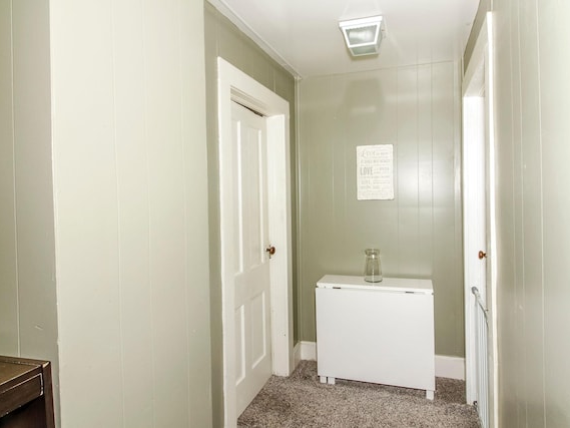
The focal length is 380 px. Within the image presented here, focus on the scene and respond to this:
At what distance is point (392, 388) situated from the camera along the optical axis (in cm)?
267

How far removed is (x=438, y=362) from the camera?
9.32 ft

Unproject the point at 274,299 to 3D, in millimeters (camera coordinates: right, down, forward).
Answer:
(-75, 643, 2881)

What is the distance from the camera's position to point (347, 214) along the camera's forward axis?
304 centimetres

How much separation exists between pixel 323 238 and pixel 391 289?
0.75 m

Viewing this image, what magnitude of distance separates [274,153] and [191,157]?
1.38m

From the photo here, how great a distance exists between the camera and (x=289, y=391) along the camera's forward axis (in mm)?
2660

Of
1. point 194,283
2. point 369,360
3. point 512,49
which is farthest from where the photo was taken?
point 369,360

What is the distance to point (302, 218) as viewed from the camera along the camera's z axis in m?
3.17

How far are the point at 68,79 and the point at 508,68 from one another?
1380mm

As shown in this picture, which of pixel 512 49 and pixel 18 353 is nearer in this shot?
pixel 18 353

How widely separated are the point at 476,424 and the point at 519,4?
7.13ft

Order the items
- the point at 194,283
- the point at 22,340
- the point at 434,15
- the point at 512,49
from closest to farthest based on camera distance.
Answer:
1. the point at 22,340
2. the point at 512,49
3. the point at 194,283
4. the point at 434,15

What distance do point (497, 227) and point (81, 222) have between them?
4.96ft

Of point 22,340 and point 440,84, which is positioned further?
point 440,84

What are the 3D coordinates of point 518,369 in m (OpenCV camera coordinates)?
(0.78, 0.52, 1.27)

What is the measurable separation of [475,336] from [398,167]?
49.9 inches

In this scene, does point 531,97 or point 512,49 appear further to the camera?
point 512,49

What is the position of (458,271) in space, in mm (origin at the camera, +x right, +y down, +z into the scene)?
(1262, 416, 2779)

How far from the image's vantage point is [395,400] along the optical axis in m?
2.51

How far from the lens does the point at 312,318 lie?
320 centimetres

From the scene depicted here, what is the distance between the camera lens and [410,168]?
2856 mm

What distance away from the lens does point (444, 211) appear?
2786 millimetres
